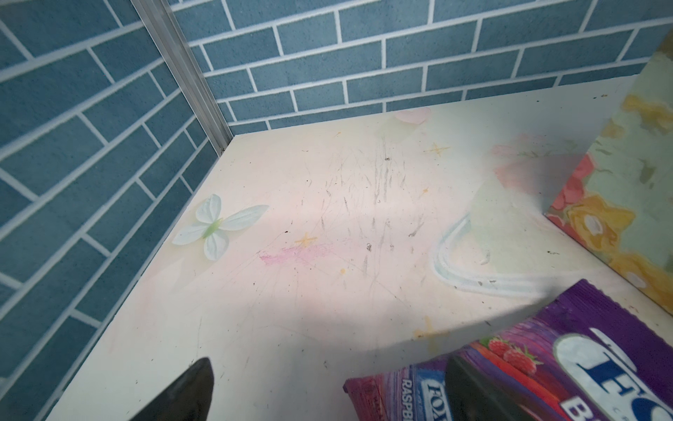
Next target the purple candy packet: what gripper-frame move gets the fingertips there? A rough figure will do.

0.14m right; 0.03m down; 0.02m forward

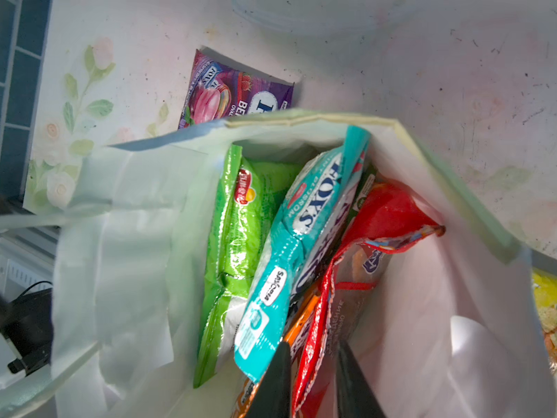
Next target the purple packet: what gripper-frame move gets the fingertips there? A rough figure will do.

0.11m left; 0.09m up; 0.29m forward

